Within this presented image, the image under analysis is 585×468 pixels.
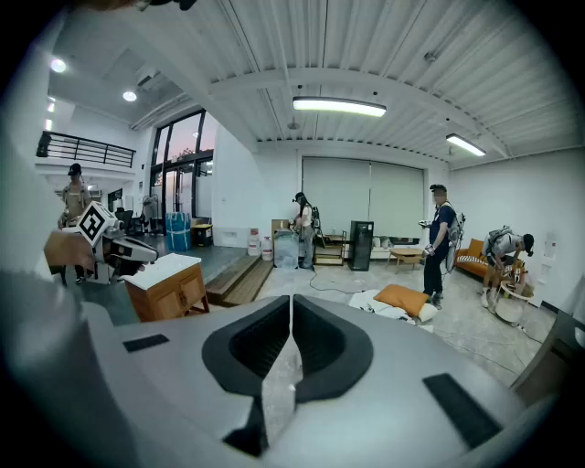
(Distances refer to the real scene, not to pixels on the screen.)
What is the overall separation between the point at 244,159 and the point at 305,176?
1623mm

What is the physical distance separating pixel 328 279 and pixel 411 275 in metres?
1.88

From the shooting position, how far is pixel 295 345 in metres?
1.08

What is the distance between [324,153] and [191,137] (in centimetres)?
439.5

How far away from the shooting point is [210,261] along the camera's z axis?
234.6 cm

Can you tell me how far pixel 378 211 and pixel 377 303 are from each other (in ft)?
8.53

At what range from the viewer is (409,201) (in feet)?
10.00

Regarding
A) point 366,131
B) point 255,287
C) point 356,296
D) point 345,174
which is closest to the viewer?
point 356,296

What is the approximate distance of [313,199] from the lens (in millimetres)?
3324

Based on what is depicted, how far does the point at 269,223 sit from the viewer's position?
3.32 m

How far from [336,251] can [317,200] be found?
132.7 centimetres

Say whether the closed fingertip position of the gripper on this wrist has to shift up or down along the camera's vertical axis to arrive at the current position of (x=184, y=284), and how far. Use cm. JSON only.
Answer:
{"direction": "down", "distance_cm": 39.1}

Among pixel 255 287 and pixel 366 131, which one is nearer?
pixel 255 287

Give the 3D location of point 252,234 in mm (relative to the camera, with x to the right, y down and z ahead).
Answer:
(-927, 76, 3124)

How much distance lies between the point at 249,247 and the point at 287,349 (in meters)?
2.33

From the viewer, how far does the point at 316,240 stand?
3.18 meters

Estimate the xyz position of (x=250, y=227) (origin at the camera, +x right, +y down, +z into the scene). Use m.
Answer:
(-1.047, -0.101, 3.369)

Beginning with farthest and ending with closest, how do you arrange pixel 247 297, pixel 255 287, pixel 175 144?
pixel 175 144, pixel 255 287, pixel 247 297

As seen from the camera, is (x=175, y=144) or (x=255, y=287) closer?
(x=255, y=287)

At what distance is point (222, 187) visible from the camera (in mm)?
3333

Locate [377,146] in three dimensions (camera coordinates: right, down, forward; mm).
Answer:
(2071, -2083, 2800)

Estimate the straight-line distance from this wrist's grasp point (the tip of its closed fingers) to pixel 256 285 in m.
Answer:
2.11

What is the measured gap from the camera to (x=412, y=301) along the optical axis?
1.10 m

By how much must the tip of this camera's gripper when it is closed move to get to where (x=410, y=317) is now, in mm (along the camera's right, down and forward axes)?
(1147, 784, 861)

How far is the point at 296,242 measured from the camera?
9.110 feet

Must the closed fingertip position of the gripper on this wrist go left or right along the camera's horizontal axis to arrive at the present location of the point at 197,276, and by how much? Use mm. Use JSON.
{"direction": "left", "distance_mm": 874}

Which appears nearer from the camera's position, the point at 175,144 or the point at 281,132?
the point at 281,132
